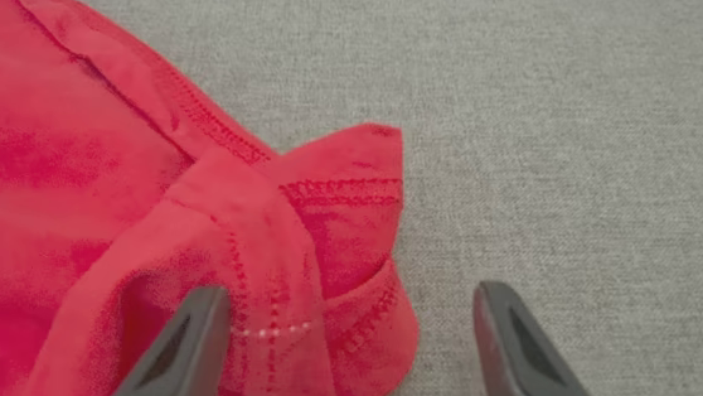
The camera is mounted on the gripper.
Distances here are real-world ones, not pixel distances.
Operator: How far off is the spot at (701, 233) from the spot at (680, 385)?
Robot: 4.8 cm
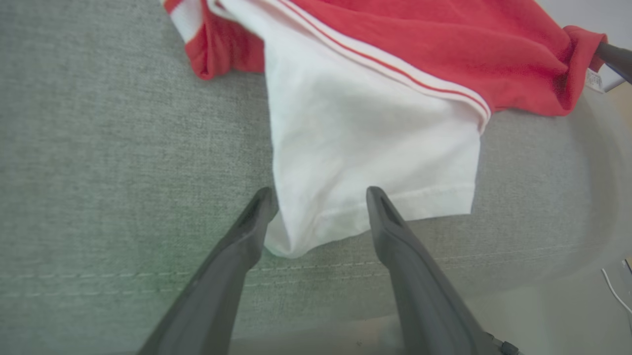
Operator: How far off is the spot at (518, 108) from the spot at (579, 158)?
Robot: 10.1 cm
